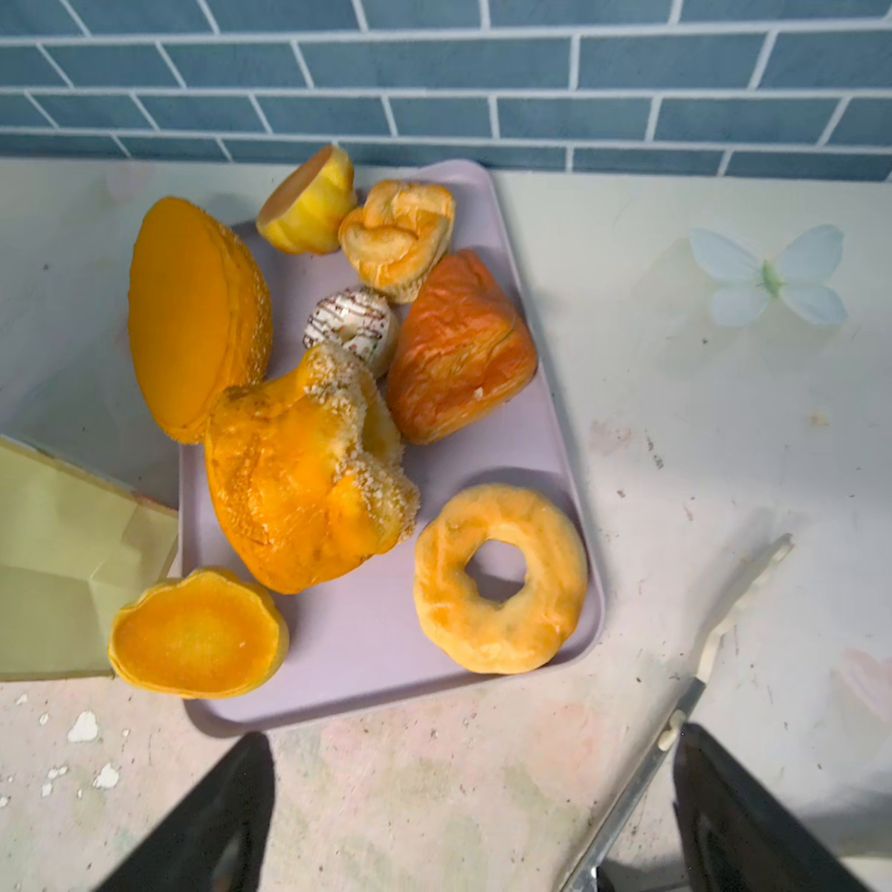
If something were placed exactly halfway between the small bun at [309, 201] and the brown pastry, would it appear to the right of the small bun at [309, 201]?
Yes
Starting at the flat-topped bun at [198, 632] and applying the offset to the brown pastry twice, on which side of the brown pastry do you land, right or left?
Right
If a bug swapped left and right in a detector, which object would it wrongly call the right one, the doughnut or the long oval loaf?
The long oval loaf
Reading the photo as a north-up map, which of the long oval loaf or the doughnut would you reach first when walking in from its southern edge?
The doughnut
